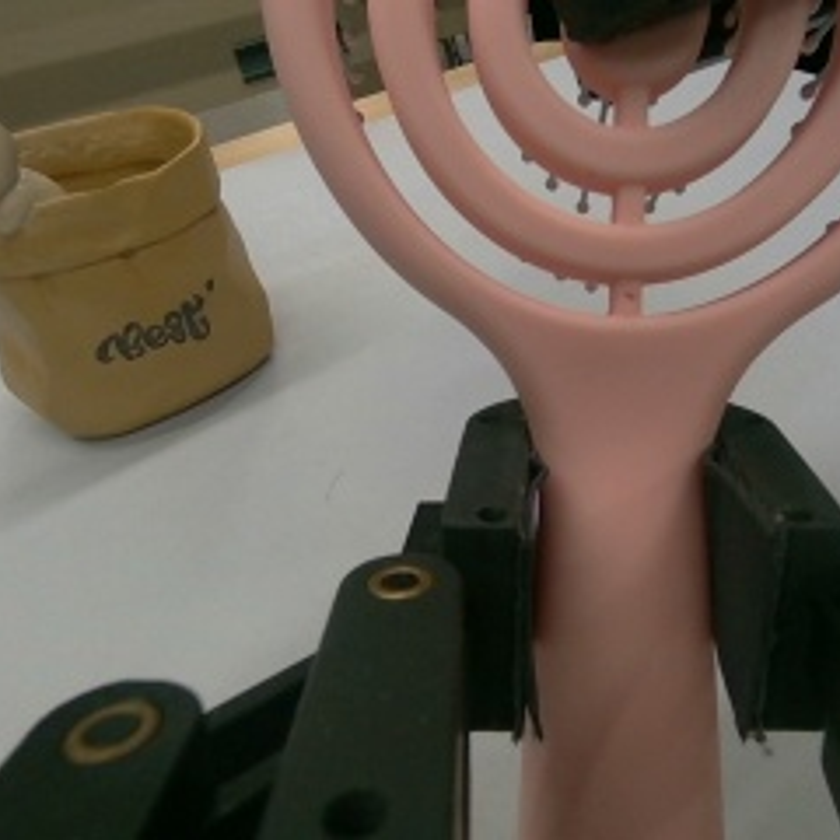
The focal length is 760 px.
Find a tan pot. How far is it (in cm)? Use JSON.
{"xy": [120, 288], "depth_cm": 21.6}
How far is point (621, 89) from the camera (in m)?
0.080
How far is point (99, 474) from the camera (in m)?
0.233
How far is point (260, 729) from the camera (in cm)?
6.7
